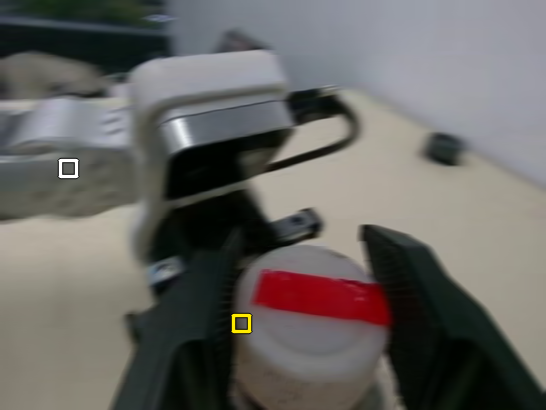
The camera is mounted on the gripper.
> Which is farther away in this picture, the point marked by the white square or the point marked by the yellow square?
point marked by the white square
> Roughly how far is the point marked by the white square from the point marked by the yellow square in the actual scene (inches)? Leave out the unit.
4.8
